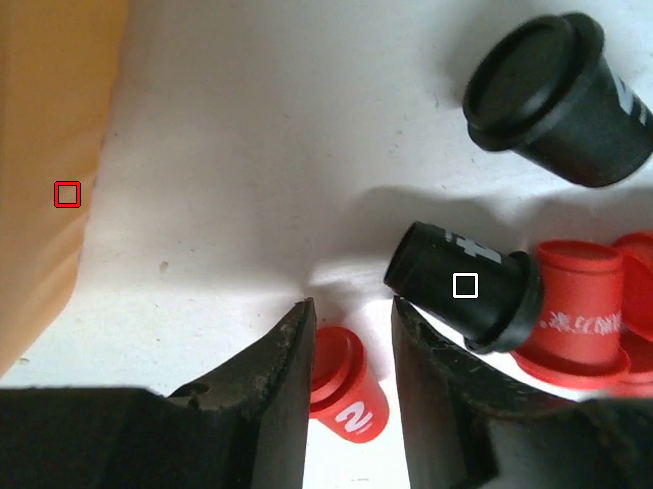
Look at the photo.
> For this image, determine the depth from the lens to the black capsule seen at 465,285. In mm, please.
120 mm
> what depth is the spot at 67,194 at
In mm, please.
116 mm
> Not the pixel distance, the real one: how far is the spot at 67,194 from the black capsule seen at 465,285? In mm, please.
121 mm
